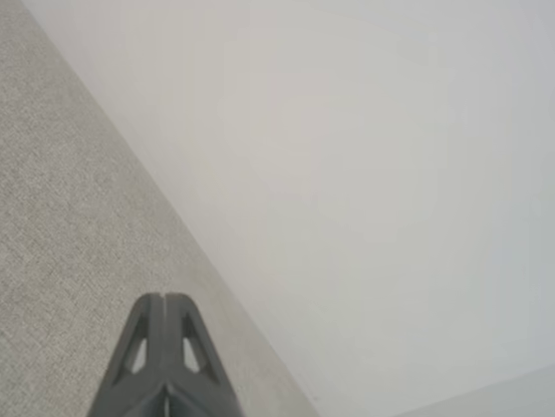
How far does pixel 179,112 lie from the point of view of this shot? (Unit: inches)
I'd say 22.8 inches.
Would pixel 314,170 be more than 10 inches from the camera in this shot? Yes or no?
Yes
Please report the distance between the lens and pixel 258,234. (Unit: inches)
That's 26.0 inches.
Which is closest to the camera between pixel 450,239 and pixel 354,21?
The closer one is pixel 354,21.
